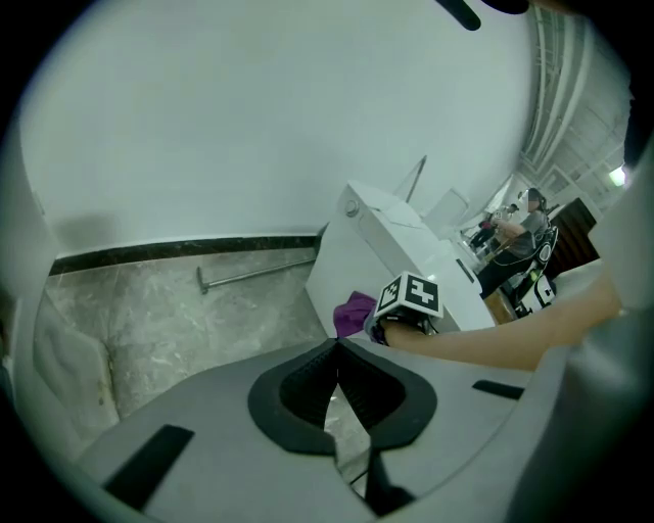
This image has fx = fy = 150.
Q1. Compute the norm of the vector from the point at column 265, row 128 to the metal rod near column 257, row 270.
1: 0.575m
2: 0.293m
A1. 1

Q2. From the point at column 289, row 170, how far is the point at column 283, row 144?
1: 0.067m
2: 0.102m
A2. 2

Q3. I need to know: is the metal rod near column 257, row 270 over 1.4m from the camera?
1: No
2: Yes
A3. 1

